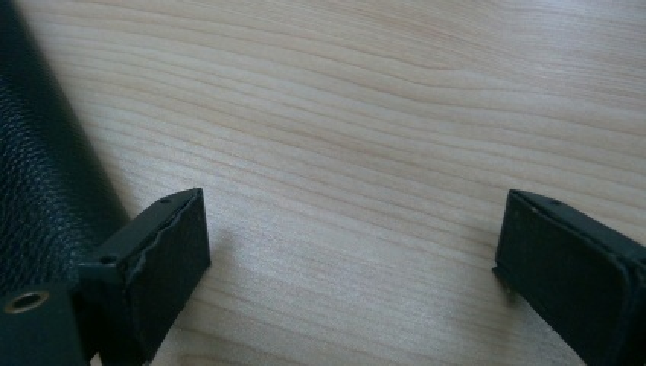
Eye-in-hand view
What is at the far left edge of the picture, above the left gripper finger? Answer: a black leather-like item
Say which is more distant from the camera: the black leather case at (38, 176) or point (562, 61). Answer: point (562, 61)
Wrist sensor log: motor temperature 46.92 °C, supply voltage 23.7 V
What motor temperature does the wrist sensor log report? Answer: 46.92 °C
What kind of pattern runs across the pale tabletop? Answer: wood grain lines
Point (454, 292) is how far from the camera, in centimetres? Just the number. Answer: 9.3
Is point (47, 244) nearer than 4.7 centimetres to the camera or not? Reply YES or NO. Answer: NO
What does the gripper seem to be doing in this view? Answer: hovering open, holding nothing
